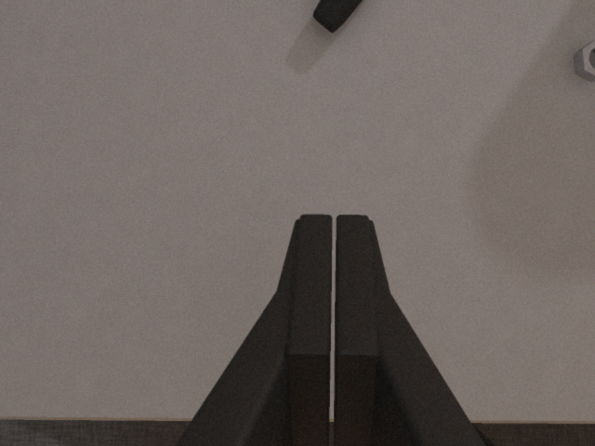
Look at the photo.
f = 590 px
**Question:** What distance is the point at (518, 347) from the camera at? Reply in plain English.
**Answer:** The depth is 11 inches.

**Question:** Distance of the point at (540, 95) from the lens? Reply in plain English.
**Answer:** 11 inches, roughly.

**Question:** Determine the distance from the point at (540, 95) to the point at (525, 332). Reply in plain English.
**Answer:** It's about 4 inches.

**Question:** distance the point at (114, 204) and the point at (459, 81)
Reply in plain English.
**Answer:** About 6 inches apart.

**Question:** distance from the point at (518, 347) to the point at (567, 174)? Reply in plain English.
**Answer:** That's roughly 3 inches.

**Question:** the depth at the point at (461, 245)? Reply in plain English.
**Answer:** 11 inches, roughly.

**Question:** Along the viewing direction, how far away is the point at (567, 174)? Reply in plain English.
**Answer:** Close to 11 inches.

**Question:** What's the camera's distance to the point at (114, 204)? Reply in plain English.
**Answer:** Around 10 inches.

